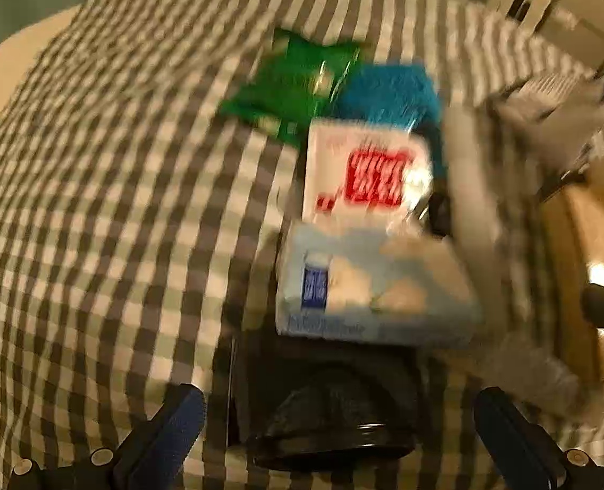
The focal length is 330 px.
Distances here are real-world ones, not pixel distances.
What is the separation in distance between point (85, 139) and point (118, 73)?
7.2 centimetres

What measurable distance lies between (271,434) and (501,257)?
132mm

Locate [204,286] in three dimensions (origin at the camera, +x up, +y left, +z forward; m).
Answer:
(-0.017, 0.042, 0.134)

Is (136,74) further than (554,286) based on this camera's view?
Yes

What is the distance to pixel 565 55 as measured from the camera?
0.252m

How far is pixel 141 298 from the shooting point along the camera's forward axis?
5.21 inches

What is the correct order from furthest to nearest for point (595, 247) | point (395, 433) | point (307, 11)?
point (307, 11) → point (595, 247) → point (395, 433)

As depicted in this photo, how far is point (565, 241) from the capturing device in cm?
12.9

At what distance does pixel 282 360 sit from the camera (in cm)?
10.9

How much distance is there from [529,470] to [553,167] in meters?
0.200

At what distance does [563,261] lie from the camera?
0.426 ft

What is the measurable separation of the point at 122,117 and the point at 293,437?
20.8cm

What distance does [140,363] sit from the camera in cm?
12.1

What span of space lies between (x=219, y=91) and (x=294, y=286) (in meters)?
0.144

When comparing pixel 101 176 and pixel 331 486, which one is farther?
pixel 101 176

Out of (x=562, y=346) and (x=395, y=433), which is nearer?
(x=395, y=433)

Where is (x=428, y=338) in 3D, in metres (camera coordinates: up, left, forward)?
(-0.034, -0.047, 0.110)

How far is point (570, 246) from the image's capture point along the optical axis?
12.5 cm

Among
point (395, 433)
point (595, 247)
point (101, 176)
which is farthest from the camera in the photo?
point (101, 176)

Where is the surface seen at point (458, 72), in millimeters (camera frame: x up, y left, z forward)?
(139, -114, 207)

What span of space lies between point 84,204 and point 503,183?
23.7 cm

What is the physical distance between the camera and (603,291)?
0.089 meters

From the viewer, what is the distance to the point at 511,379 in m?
0.113
